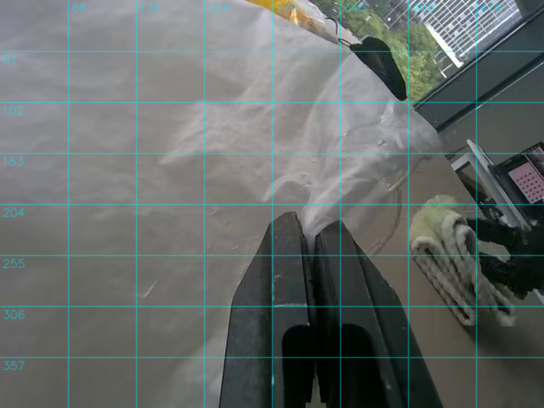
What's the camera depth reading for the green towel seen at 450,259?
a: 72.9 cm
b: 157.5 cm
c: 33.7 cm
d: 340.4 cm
c
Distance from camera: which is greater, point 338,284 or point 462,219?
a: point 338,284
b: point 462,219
b
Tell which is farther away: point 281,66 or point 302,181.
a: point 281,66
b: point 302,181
a
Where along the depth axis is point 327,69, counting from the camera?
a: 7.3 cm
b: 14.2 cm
b
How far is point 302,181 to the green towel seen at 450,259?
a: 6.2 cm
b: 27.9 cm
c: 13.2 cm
b
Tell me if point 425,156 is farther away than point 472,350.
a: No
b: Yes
a
